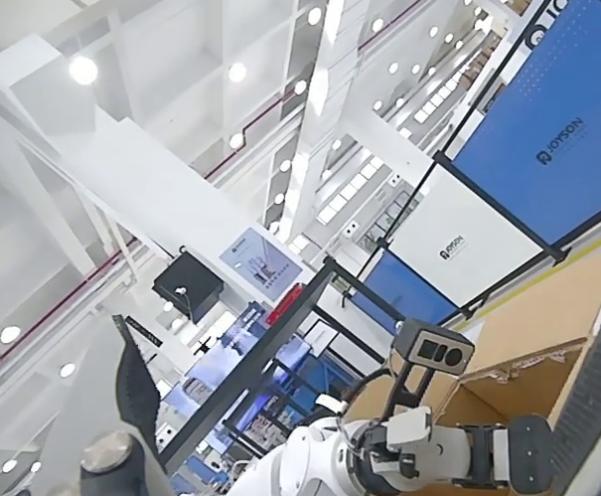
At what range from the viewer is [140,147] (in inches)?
170.10

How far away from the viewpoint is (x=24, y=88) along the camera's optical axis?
4036 mm

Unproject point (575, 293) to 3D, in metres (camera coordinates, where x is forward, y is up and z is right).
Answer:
(0.485, -0.052, 0.298)

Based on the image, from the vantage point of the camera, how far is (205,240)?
3.983m

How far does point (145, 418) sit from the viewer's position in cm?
10.2

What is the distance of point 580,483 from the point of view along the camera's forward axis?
6.8cm

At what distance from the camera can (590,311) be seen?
42.8cm

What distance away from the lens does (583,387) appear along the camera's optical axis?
0.085m

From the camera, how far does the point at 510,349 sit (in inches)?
22.39

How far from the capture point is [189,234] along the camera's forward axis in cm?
400.5
